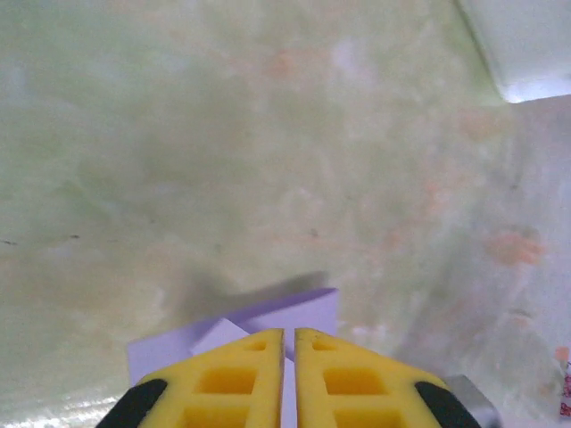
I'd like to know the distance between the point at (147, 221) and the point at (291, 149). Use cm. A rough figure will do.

about 7 cm

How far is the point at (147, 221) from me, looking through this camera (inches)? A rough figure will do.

about 5 in

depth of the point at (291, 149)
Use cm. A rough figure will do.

about 16 cm

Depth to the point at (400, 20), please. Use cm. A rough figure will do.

about 20 cm

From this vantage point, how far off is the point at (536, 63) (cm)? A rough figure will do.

about 25 cm

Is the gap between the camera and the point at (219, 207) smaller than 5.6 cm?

no

